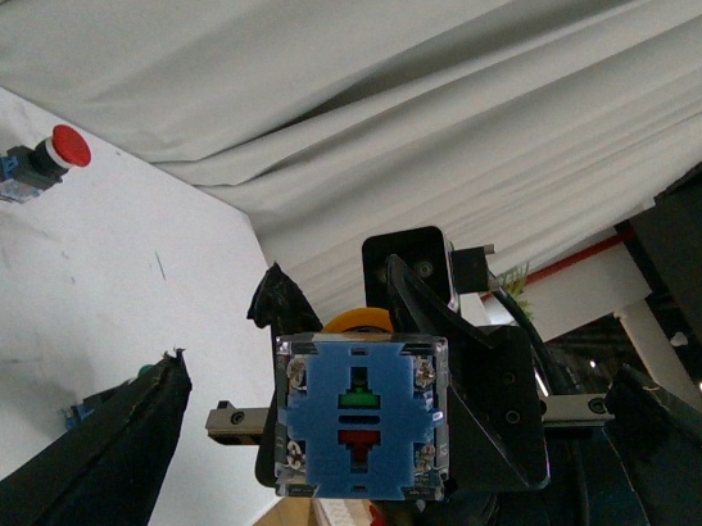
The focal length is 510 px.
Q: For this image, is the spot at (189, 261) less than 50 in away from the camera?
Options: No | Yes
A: Yes
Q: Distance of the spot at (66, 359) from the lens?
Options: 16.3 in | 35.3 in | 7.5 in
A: 16.3 in
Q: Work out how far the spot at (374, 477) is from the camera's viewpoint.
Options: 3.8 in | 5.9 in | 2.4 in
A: 3.8 in
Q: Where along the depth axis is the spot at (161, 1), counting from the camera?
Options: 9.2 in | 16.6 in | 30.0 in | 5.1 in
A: 16.6 in
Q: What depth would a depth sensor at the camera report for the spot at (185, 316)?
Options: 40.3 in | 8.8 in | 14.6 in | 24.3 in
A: 24.3 in
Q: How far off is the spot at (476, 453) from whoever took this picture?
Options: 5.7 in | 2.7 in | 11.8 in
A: 5.7 in
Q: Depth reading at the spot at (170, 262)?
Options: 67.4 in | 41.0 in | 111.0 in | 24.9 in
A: 24.9 in
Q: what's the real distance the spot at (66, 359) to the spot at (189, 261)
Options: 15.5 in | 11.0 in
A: 11.0 in
